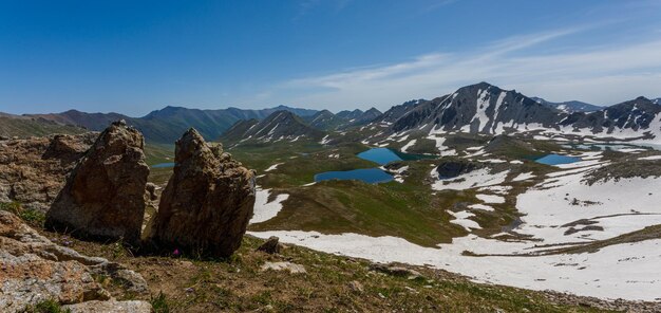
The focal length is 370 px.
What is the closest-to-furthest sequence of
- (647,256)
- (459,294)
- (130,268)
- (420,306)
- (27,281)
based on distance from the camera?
(27,281) < (130,268) < (420,306) < (459,294) < (647,256)

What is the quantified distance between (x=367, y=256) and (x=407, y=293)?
29592mm

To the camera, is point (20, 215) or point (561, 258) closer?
point (20, 215)

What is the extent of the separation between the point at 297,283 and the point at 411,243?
47238 millimetres

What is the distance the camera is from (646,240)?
4888cm

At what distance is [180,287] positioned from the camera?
45.1ft

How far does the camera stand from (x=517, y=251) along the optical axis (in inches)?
2430

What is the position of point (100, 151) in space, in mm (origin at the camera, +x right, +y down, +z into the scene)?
(-10913, -226, 17500)

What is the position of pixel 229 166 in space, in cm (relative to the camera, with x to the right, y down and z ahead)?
(-548, 55, 2003)

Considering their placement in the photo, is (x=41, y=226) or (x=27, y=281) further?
(x=41, y=226)

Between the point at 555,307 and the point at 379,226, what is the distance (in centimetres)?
4422

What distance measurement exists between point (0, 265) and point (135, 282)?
4.01 m

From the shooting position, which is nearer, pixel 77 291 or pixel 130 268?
pixel 77 291

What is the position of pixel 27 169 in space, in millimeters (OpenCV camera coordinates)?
(-15132, 660, 18422)

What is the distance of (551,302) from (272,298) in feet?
84.4

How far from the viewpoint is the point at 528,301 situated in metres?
26.8

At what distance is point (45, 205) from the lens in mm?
17625

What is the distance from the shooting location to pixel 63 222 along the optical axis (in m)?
16.7

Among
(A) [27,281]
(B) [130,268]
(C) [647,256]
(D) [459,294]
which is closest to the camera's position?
(A) [27,281]

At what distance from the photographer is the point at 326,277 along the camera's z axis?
64.2 ft

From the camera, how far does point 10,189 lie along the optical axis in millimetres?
17453

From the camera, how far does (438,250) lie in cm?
6084

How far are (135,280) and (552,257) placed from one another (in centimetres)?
5505
